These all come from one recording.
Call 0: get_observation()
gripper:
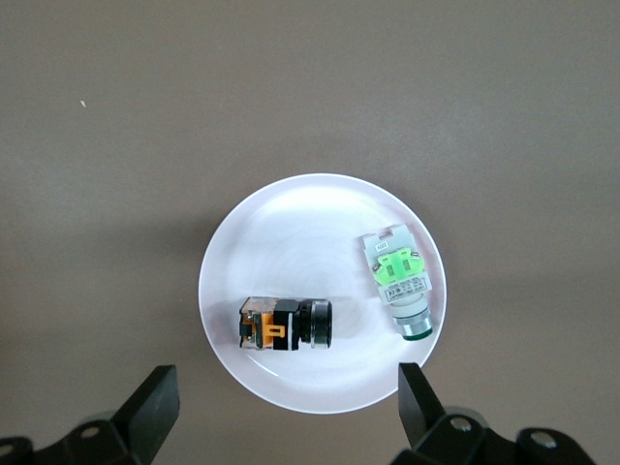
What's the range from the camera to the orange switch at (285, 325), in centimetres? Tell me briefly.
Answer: About 26.4 cm from the camera.
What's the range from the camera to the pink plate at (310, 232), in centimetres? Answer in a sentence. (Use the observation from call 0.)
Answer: The pink plate at (310, 232) sits about 28.8 cm away.
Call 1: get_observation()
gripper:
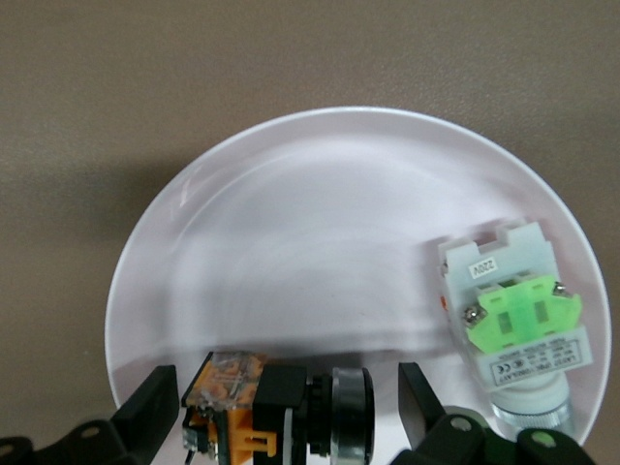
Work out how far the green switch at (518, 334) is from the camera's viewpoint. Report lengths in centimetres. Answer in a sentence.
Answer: It's 12.0 cm away.
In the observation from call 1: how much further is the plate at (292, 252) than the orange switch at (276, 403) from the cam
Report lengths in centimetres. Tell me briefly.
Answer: Close to 2.1 cm.
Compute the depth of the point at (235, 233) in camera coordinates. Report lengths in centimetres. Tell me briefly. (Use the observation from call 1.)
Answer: Maybe 14.5 cm.
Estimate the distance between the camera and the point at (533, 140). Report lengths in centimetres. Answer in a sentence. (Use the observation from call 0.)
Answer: The point at (533, 140) sits about 27.6 cm away.
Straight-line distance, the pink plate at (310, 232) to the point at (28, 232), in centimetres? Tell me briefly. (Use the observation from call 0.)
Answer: About 22.6 cm, straight-line.
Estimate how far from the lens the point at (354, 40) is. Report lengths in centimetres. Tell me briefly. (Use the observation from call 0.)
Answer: 27.2 cm.
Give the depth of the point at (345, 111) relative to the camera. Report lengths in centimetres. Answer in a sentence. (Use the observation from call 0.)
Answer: Its depth is about 27.9 cm.
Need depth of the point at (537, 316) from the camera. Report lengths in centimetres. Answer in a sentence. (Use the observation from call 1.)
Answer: The depth is 11.9 cm.
